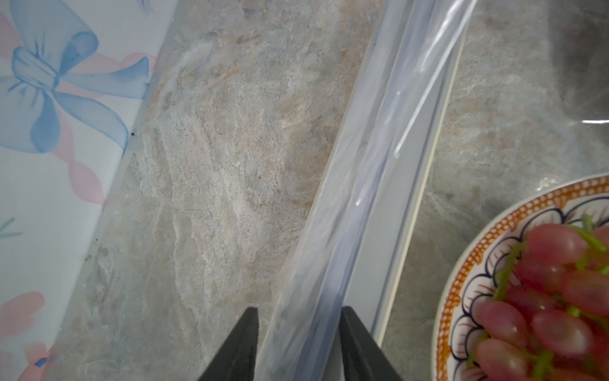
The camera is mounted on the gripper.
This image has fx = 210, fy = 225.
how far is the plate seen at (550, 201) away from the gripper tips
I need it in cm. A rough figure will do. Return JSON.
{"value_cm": 14}

